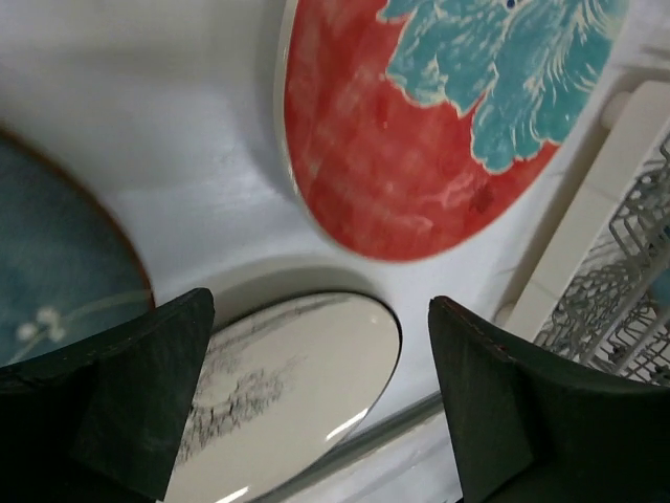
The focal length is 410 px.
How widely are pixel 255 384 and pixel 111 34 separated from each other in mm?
209

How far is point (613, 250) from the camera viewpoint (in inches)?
14.91

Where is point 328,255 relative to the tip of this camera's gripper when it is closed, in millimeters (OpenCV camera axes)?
(2, -17, 96)

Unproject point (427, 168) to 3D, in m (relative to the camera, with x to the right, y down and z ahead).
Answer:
(0.052, -0.048, 0.229)

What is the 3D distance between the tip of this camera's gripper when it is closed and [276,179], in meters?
0.07

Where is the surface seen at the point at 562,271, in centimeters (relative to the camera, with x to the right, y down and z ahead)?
(20.6, 1.5, 37.0)

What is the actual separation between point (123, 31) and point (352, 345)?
0.764ft

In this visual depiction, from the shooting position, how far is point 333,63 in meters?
0.16

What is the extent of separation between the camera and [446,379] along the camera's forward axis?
125mm

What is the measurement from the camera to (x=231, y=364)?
0.791 ft

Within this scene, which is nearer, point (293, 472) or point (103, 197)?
point (103, 197)

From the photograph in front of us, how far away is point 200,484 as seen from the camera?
11.61 inches

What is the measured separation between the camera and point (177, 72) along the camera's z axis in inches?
5.76

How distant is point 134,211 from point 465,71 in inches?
6.75

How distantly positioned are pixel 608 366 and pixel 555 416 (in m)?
0.71

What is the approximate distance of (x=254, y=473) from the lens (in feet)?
1.07

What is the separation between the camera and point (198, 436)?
0.27 metres

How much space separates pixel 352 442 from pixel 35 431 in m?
0.42

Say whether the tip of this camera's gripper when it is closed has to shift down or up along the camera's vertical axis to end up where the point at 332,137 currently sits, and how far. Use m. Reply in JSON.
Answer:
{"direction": "up", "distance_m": 0.067}

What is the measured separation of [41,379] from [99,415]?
0.02 meters

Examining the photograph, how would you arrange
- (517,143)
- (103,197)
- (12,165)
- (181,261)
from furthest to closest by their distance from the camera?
1. (517,143)
2. (181,261)
3. (103,197)
4. (12,165)

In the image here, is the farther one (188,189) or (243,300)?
(243,300)

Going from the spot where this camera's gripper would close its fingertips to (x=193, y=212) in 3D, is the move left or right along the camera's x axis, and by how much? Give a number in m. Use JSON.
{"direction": "left", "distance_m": 0.057}

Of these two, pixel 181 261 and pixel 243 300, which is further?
pixel 243 300

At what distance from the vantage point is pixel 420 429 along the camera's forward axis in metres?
0.52

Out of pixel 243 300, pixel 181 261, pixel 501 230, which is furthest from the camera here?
pixel 501 230

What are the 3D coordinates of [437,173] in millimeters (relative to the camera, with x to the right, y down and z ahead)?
(58, -47, 236)
